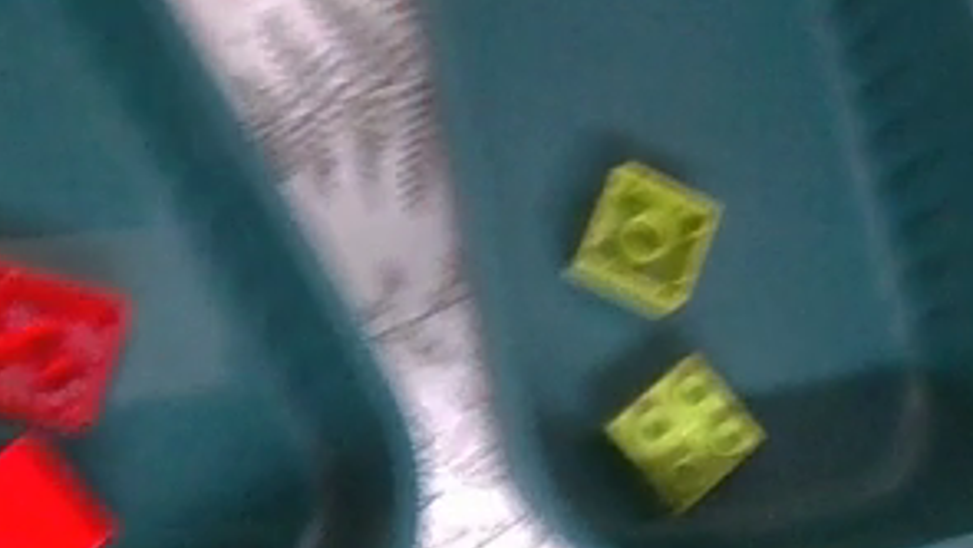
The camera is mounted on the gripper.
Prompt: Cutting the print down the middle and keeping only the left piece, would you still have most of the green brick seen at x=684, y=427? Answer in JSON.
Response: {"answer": "no"}

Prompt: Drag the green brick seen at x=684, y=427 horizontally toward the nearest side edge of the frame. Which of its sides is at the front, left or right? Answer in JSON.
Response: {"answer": "right"}

